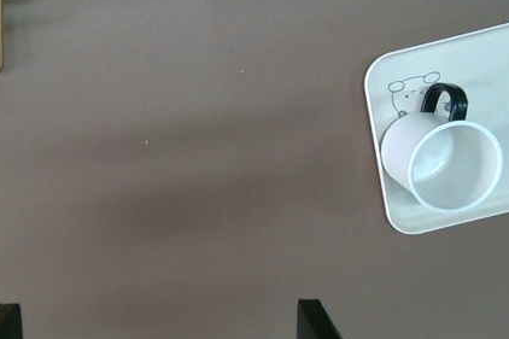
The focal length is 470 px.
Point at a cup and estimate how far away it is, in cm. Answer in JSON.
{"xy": [446, 161], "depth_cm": 53.6}
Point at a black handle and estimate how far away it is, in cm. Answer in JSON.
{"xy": [457, 94], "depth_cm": 45.7}
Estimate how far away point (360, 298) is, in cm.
57.5
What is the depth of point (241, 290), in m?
0.569
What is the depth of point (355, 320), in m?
0.581
